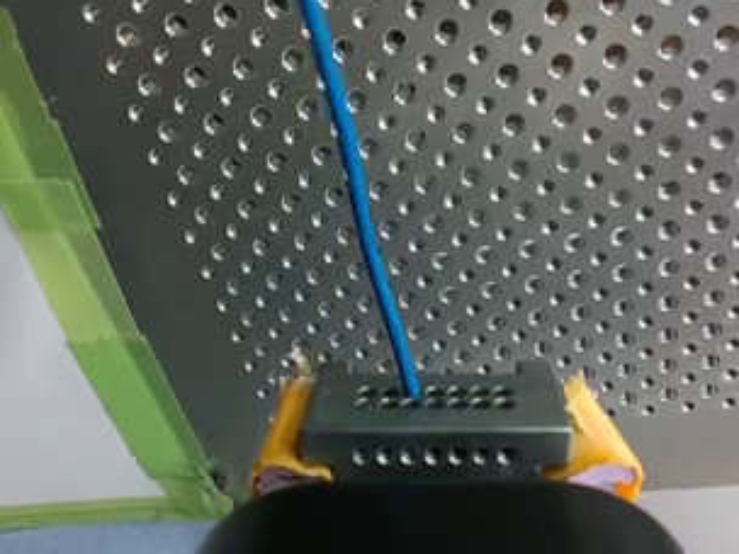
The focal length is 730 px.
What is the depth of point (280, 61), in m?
0.28
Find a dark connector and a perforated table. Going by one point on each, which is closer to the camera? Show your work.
Dark connector: at (438, 411), depth ≈ 11.1 cm
Perforated table: at (694, 173), depth ≈ 30.3 cm
Compare the depths: 11.1 < 30.3
Closer: dark connector
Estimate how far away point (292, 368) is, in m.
0.38
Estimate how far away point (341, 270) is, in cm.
34.2
